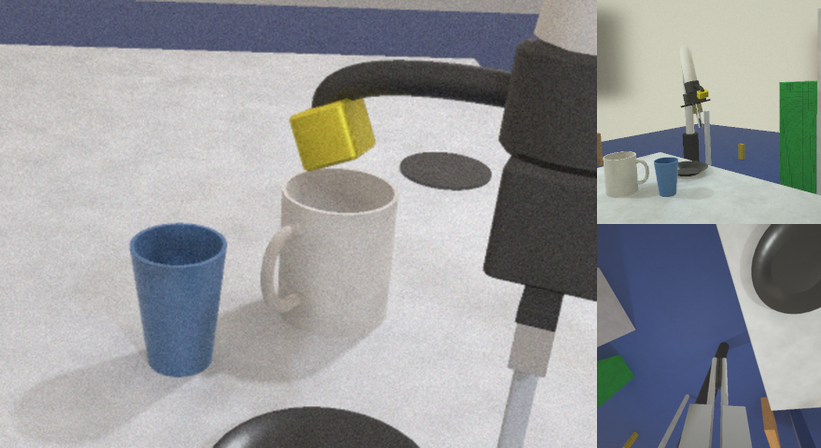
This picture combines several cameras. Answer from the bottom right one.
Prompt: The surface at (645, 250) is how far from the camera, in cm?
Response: 102.6 cm

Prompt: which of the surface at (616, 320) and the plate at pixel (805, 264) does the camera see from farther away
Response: The surface at (616, 320)

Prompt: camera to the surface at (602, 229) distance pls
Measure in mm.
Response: 1052 mm

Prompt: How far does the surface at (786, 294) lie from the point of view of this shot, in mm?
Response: 210 mm

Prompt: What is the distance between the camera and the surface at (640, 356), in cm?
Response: 148.1 cm

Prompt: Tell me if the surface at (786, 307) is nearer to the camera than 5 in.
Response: No

